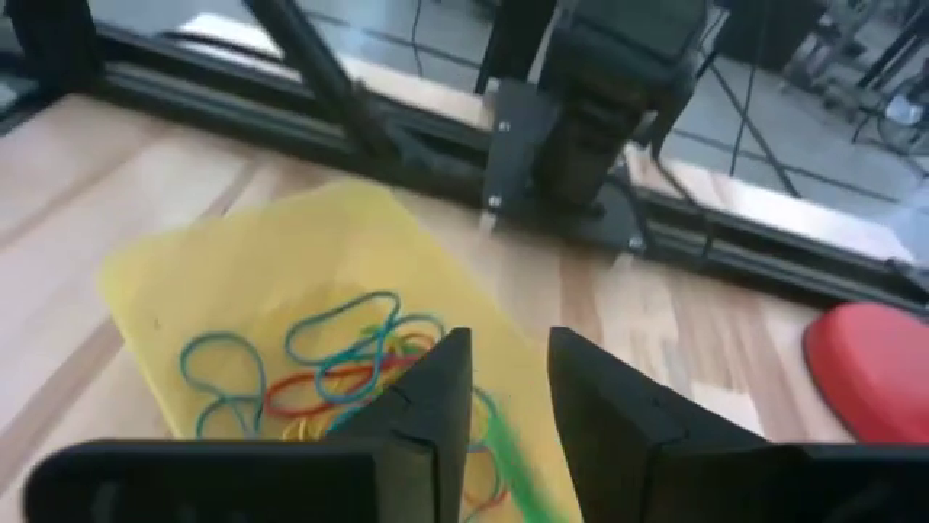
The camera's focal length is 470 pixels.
1. How far is it, along the gripper's heading, from the fingertips to the yellow translucent bin seen at (218,276), in inches? Leave out the unit.
4.0
2. For alignment with the yellow translucent bin seen at (218,276), would you move the gripper left or right?
left
